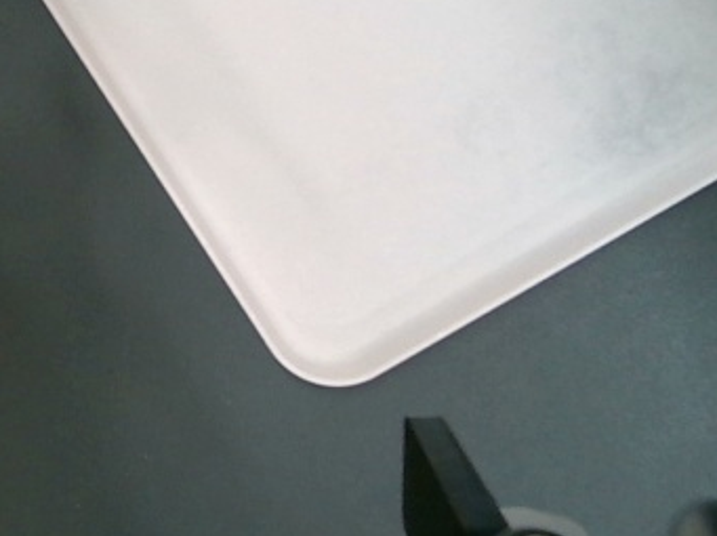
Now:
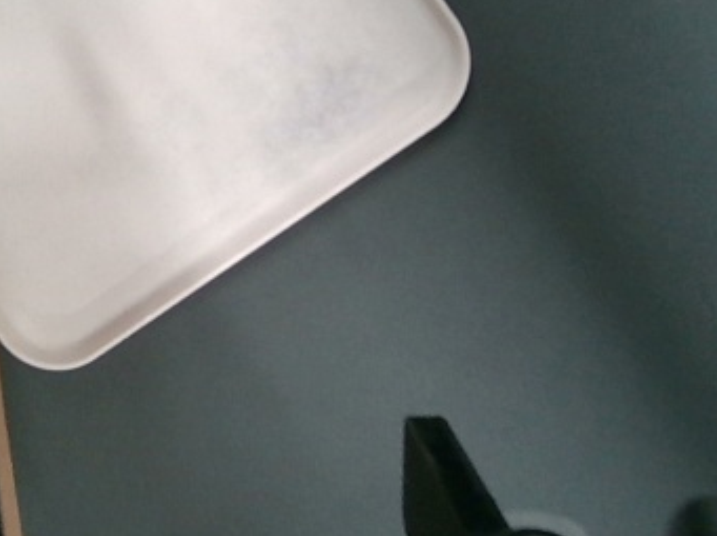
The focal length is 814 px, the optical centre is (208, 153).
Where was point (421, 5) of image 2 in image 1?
out of view
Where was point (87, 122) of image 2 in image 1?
[379, 122]
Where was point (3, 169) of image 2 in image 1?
[282, 168]
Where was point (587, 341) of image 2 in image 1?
out of view
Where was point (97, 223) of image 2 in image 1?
[383, 231]
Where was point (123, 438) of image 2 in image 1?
[392, 459]
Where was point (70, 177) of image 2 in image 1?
[356, 180]
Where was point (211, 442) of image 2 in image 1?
[489, 467]
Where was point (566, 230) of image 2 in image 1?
out of view
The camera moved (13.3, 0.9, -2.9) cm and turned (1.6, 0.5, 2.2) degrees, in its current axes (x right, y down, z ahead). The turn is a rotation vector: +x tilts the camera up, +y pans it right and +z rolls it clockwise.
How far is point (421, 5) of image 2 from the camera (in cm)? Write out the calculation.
In image 1: out of view, so can't triangulate
Estimated depth ≈ 37.4 cm
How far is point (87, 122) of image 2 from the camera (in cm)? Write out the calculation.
In image 1: (379, 122)
Lens distortion: small
Corrected for the turn = (379, 122) rotated by (-1.6, -0.5, -2.2) degrees = (371, 138)
Parallax in x = 371 − 87 = 284 px
Pixels from centre = 371 − 208 = 163 px
Depth = (focal length × move right − pixels from centre × move ahead) ÷ parallax = (814 × 13.3 − 163 × (-2.9)) ÷ 284 = (10826.2 − (-472.7)) ÷ 284 = 11298.9 ÷ 284 = 39.8 cm
